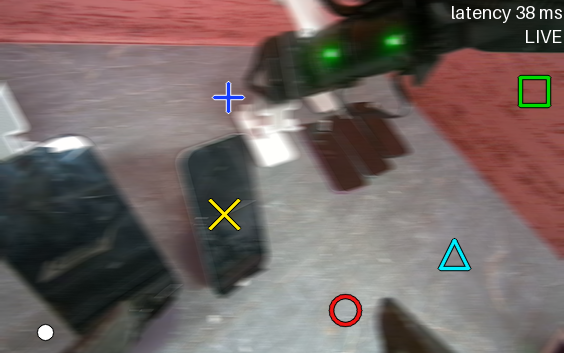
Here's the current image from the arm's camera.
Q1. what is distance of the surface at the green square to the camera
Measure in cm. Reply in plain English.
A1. The camera is 56.4 cm from the surface at the green square.

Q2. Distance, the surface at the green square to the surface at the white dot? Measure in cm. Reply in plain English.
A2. 86.8 cm or so.

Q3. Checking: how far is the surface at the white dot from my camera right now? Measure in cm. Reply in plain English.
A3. Looks like 20.7 cm.

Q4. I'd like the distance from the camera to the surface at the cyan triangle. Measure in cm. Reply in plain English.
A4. Estimated at 44.4 cm.

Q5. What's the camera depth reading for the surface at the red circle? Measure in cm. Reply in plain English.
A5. Roughly 32.4 cm.

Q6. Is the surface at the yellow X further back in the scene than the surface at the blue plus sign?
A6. No.

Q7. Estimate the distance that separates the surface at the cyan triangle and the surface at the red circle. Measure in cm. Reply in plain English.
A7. About 24.0 cm apart.

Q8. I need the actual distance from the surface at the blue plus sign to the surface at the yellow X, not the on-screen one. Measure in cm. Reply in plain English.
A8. Looks like 29.9 cm.

